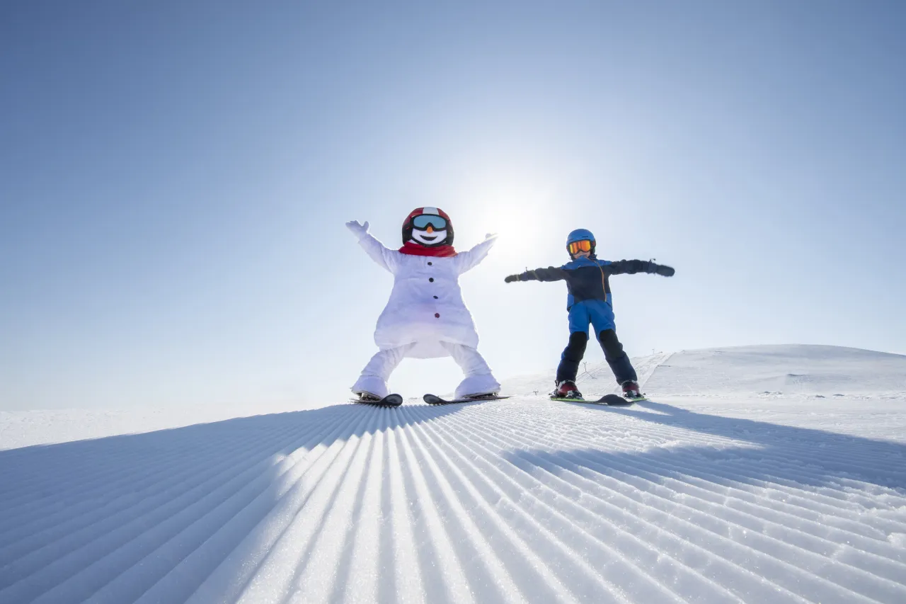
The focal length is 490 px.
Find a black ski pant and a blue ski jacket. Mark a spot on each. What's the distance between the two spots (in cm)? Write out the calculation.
Black ski pant: at (609, 355), depth ≈ 384.4 cm
Blue ski jacket: at (588, 277), depth ≈ 403.6 cm
Gap in the image plane ≈ 62.9 cm
Depth gap = 403.6 − 384.4 = 19.2 cm
Distance = √(gap in the image plane² + depth gap²) = √(62.9² + 19.2²) = 65.8 cm
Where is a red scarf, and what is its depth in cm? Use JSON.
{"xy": [427, 251], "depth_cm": 437.2}
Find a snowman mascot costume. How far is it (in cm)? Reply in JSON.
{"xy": [424, 304], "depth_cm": 412.4}
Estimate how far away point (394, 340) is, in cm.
407.6
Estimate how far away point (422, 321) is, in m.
4.058
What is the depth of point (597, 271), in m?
4.058
